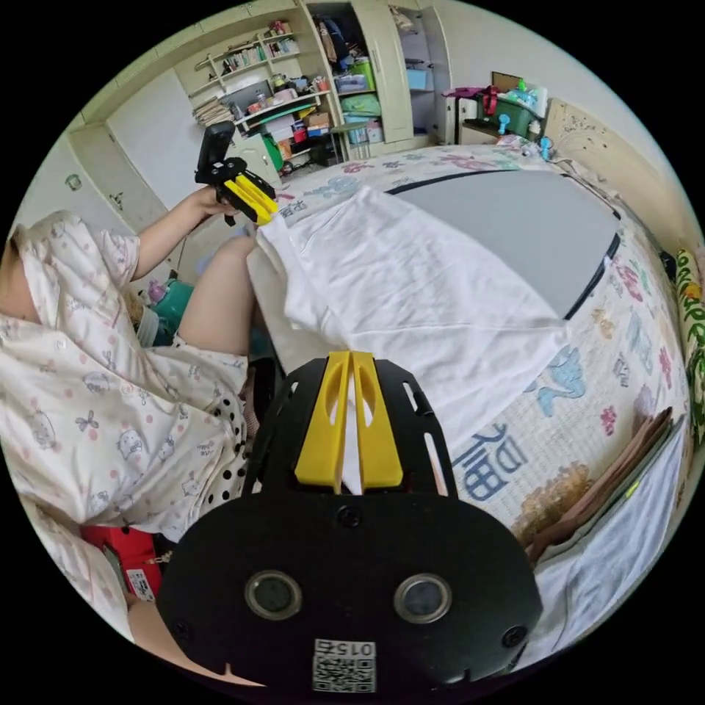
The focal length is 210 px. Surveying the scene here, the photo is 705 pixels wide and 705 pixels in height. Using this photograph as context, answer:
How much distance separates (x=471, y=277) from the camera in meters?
0.356

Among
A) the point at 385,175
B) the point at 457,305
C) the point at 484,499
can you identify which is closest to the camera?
the point at 484,499

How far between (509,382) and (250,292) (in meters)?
0.697

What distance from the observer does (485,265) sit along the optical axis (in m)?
0.363

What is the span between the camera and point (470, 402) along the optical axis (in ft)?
0.936

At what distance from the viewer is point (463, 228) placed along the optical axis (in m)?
0.421

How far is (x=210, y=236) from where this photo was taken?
217.8cm

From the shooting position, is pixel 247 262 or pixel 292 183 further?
pixel 292 183

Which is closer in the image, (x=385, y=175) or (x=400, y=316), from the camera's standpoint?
(x=400, y=316)

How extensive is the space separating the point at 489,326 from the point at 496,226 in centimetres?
34.2

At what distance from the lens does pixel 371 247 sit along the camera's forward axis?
0.432 m

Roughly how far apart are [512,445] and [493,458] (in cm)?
4.3

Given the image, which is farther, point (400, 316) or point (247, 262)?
point (247, 262)

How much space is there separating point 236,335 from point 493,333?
0.667m

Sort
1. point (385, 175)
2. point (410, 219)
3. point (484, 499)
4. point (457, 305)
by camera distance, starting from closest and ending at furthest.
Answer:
point (484, 499), point (457, 305), point (410, 219), point (385, 175)

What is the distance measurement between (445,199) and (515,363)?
1.745ft

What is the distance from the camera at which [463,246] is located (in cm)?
39.3

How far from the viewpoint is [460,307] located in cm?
33.7

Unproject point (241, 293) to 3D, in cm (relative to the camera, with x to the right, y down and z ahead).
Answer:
(-34.0, -19.7, 55.8)

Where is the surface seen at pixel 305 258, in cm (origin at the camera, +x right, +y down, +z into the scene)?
(-11.7, -24.3, 46.1)

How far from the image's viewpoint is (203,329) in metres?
0.512

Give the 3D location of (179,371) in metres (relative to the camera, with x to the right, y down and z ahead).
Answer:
(-0.438, 0.033, 0.410)

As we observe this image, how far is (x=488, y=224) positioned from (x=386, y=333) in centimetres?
44.5
